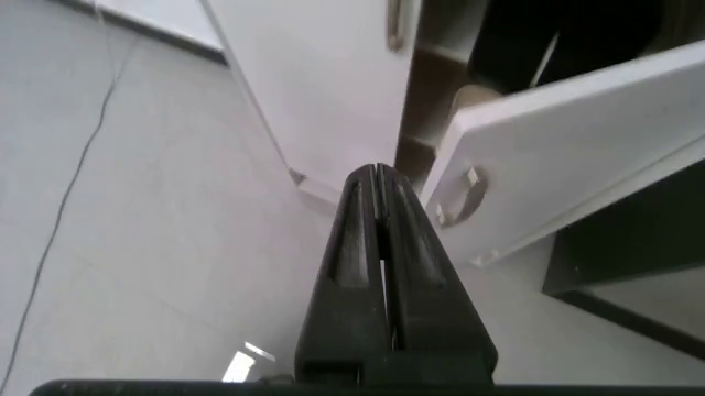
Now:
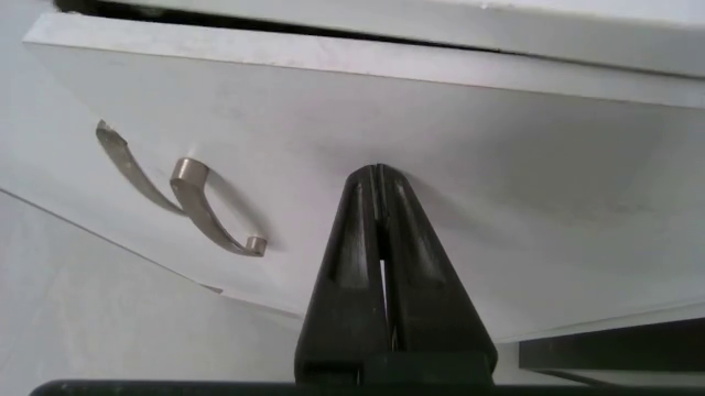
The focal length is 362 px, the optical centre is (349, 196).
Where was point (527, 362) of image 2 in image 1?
[545, 288]
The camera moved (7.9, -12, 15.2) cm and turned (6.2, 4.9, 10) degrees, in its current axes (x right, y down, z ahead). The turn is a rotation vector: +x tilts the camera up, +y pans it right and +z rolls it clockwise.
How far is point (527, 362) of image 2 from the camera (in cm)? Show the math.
In image 1: (545, 288)
Lens distortion: small
Without the rotation = (545, 288) rotated by (-6.2, -4.9, -10) degrees = (527, 293)
Shift in y = 293 - 362 = -69 px
Pixels from centre = 293 - 196 = 97 px
Depth = (focal length * move down - pixels from centre * move ahead) / shift = (362 * (-12) - 97 * 15.2) / (-69) = (-4344 - 1474.4) / (-69) = -5818.4 / (-69) = 84.3 cm
